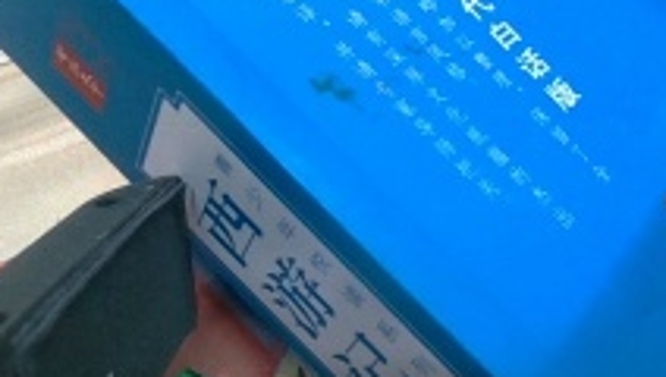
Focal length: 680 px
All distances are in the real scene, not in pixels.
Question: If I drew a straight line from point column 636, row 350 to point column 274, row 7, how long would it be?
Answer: 59 mm

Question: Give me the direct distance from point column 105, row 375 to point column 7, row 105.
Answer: 137 mm

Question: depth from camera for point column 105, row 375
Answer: 74 mm

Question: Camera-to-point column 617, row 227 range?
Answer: 82 mm

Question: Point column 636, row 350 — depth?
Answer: 76 mm

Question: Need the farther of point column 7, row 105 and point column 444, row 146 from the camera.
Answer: Point column 7, row 105

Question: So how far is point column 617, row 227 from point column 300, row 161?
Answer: 40 mm

